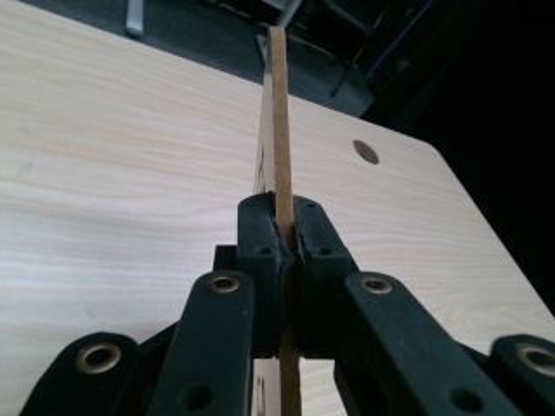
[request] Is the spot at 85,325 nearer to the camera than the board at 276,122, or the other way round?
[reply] the board at 276,122
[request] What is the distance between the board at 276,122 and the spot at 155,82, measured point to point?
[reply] 33.6 centimeters
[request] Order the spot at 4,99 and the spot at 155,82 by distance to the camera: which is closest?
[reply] the spot at 4,99
